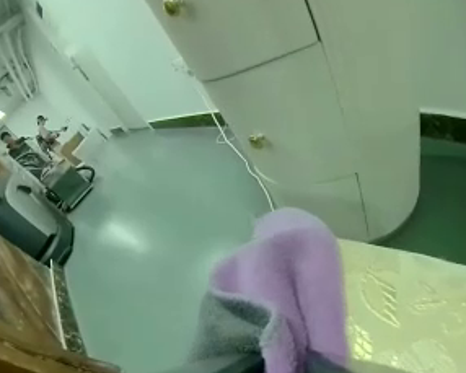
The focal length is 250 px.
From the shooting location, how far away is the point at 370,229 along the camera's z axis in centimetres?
47.2

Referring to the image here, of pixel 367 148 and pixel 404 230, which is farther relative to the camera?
pixel 404 230

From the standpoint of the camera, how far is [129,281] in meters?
1.014

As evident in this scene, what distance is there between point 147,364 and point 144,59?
1.766m

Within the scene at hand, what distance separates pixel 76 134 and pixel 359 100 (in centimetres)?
598.4

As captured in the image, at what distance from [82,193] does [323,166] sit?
2499mm

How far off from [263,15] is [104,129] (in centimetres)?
449.5

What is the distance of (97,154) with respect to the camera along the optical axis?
141.25 inches

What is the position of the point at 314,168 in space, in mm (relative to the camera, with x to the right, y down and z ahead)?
(136, -33, 396)

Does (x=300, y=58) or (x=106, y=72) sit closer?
(x=300, y=58)

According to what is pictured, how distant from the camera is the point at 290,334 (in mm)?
90

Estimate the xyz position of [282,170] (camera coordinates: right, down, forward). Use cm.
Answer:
(8.8, -3.0, 43.4)

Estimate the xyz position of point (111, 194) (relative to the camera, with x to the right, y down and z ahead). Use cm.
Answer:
(-95.7, 4.2, 192.0)

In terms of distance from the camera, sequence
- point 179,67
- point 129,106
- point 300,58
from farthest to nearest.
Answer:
1. point 129,106
2. point 179,67
3. point 300,58

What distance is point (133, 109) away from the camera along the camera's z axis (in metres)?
2.559

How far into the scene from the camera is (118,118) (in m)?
3.133

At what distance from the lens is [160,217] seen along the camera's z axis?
1237 millimetres

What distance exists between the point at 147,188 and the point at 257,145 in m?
1.319

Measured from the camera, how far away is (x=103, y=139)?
4.125 meters

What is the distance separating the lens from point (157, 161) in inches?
71.57

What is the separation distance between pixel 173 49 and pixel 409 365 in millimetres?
1593

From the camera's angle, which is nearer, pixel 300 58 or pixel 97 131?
pixel 300 58

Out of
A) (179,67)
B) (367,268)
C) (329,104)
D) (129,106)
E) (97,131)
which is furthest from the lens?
(97,131)
